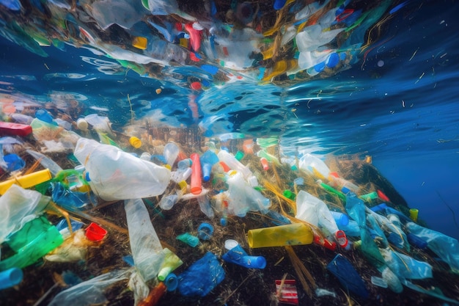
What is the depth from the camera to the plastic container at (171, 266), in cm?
194.6
